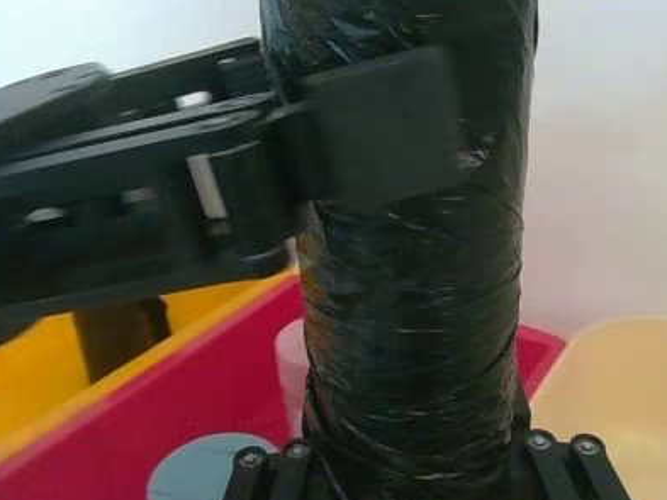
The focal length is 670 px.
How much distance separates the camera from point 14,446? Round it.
Its depth is about 29 centimetres.
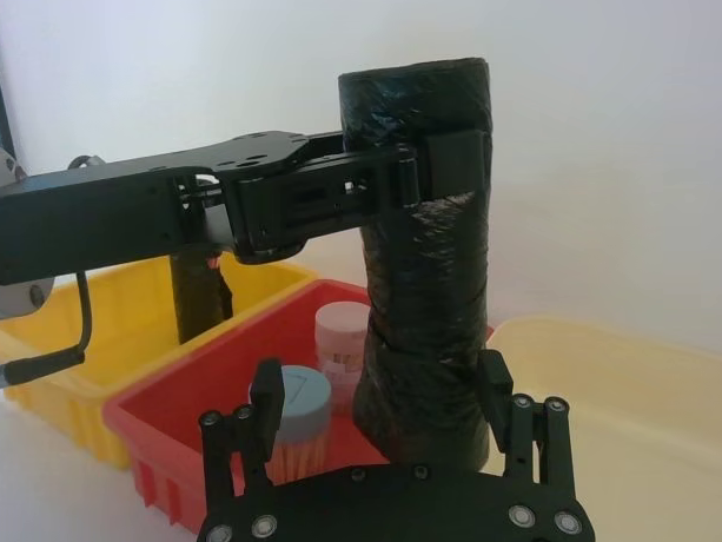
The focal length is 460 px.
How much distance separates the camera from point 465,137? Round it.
Its depth is about 14 centimetres.
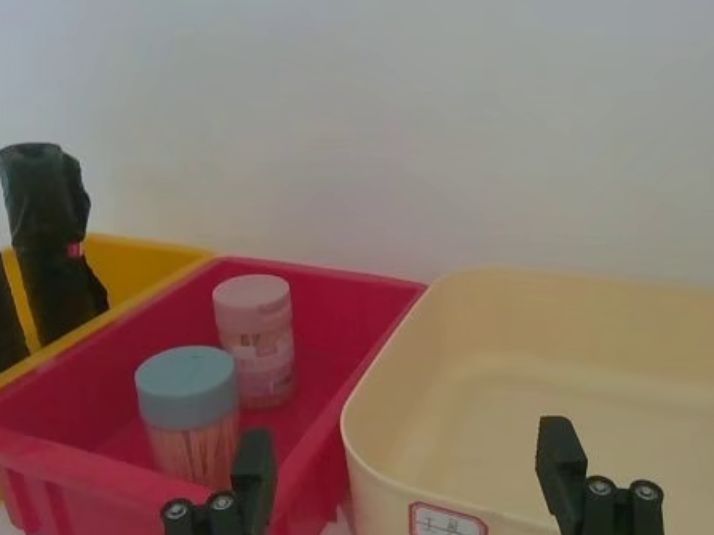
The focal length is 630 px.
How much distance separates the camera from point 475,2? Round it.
Its depth is about 44 centimetres.
